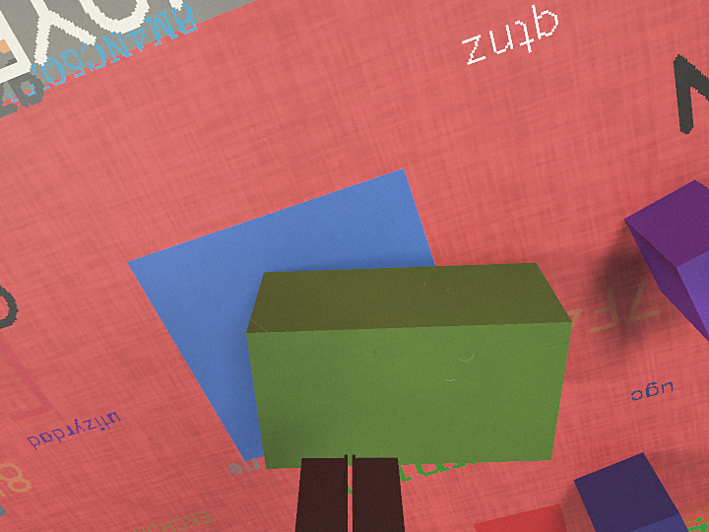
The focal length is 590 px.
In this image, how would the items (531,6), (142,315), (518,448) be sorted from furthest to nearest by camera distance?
1. (142,315)
2. (518,448)
3. (531,6)

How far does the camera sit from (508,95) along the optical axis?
17.9 cm

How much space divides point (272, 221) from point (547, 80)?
0.098m

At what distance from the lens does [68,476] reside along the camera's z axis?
252 millimetres

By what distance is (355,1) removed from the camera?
16.8cm

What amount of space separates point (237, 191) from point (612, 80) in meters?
0.122

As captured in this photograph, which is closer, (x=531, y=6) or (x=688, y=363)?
(x=531, y=6)

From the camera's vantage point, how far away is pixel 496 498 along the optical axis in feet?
0.847

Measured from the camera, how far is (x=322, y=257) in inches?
8.05

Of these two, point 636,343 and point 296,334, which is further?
point 636,343

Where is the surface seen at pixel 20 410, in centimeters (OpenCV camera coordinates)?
(-13.4, 5.8, 23.5)

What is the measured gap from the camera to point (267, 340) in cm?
17.4

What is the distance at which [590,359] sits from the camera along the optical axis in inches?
8.83

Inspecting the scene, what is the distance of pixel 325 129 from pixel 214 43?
0.041 meters

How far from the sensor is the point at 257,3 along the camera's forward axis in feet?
0.550

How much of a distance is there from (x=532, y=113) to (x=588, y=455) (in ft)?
0.488

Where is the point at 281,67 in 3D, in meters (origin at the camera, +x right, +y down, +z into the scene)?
(-0.022, -0.059, 0.176)

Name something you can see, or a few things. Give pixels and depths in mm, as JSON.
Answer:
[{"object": "block", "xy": [409, 364], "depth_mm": 178}, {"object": "cube", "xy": [628, 498], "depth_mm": 233}]
